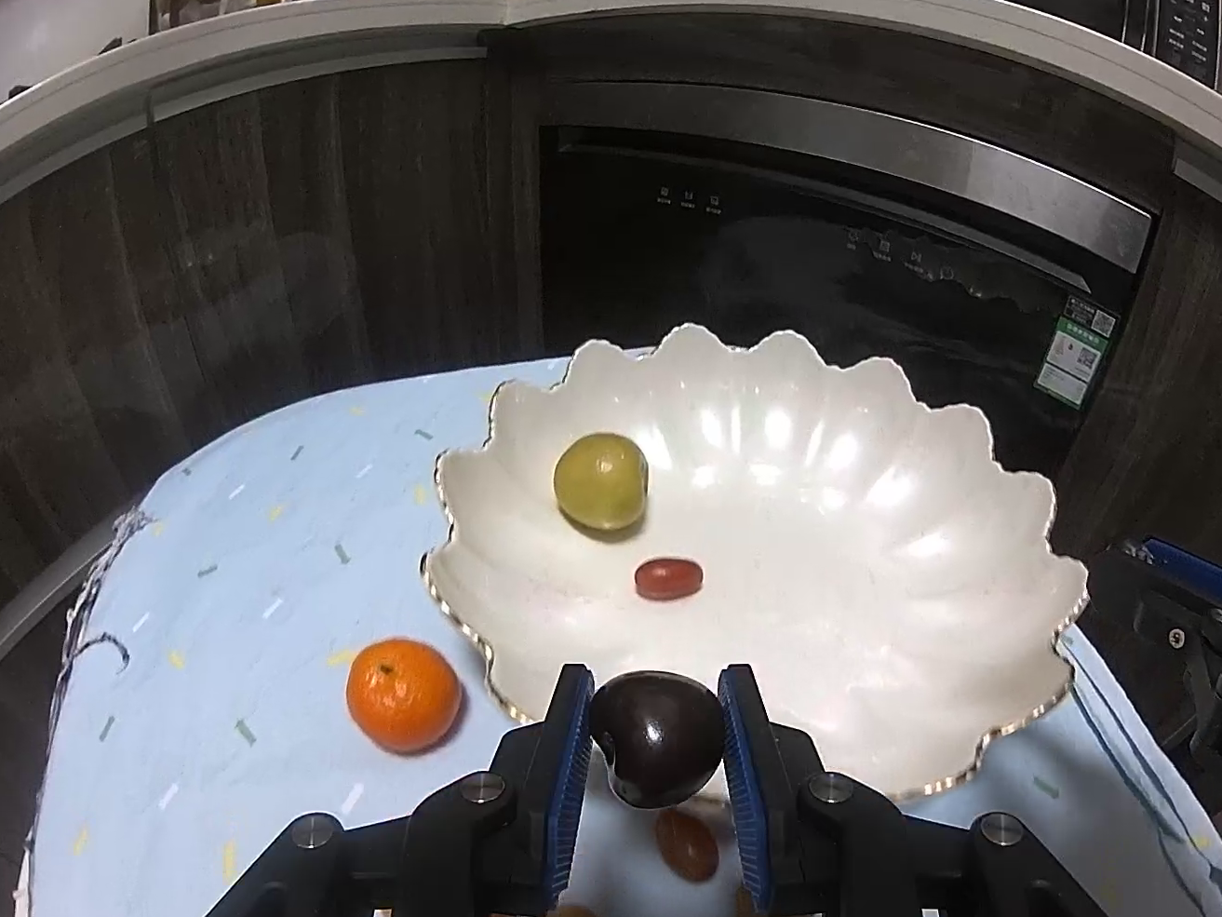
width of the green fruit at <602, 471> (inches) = 1.8
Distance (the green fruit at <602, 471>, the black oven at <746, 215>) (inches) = 13.1
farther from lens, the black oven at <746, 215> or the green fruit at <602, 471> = black oven
